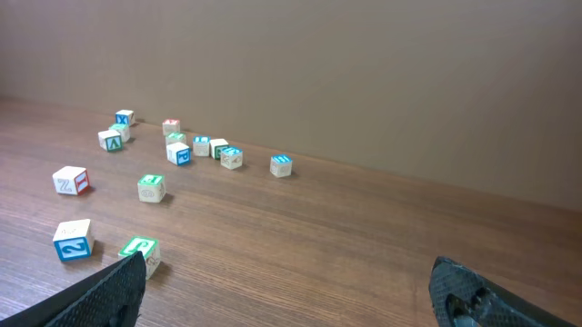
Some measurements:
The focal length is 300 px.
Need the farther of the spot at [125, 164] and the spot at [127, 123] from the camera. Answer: The spot at [127, 123]
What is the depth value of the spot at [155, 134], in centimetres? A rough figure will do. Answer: 67 cm
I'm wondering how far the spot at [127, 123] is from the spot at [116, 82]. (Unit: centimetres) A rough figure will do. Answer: 11 cm
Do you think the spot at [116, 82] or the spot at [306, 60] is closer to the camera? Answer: The spot at [306, 60]
